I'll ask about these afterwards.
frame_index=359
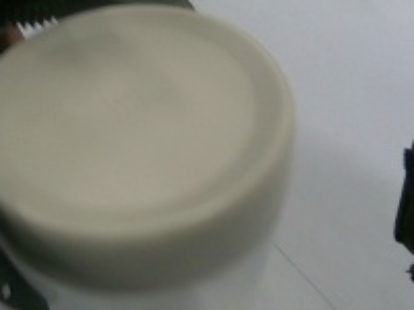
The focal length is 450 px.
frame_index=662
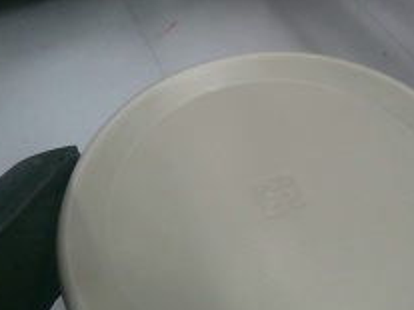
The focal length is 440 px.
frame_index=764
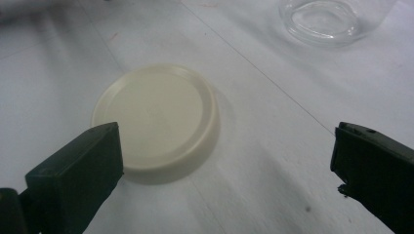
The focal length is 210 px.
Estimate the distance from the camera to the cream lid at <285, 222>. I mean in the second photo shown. 3.0 inches
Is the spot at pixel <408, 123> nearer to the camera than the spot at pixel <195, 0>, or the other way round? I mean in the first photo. the spot at pixel <408, 123>
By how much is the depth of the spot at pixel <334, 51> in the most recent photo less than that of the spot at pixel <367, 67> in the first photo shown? 7.1 inches
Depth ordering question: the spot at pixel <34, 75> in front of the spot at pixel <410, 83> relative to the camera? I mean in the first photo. yes
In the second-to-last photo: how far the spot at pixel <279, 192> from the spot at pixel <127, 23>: 5.5 inches
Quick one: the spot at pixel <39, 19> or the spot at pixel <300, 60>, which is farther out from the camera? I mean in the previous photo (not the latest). the spot at pixel <39, 19>
